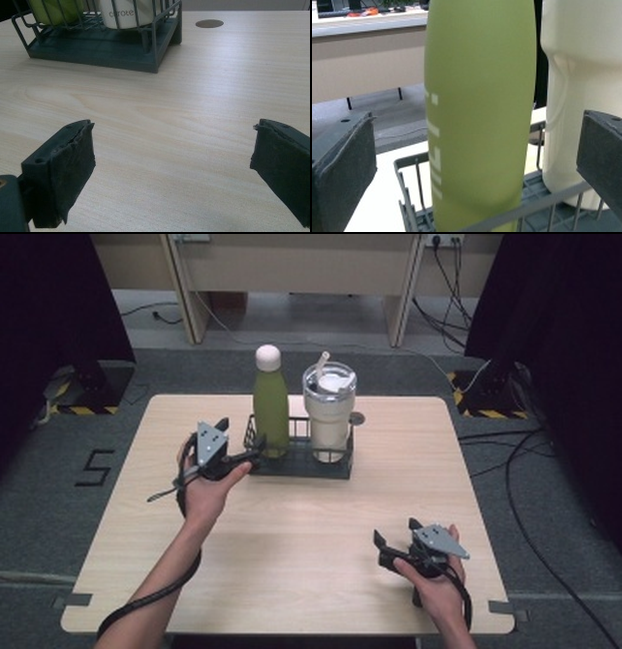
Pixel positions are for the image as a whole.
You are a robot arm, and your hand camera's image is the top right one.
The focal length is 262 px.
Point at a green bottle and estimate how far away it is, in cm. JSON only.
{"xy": [479, 99], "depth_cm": 13.8}
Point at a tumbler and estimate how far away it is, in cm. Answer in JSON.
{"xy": [610, 69], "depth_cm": 17.6}
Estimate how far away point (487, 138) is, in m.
0.148
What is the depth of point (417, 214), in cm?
26.8
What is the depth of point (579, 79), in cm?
19.4
